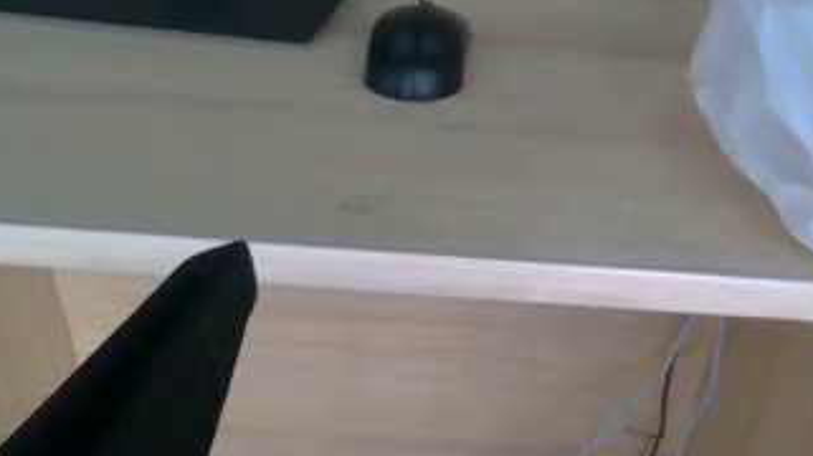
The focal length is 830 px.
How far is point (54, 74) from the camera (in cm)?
40.3
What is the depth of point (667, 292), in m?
0.315
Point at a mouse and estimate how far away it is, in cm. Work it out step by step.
Pixel: (424, 34)
Opposite edges: (368, 53), (467, 53)
Size in pixels = 467 − 368 = 99 px
True size ≈ 5.0 cm
Distance from the camera = focal length × true size / size in pixels = 830 × 5.0 / 99 = 41.9 cm
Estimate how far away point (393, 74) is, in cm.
41.3
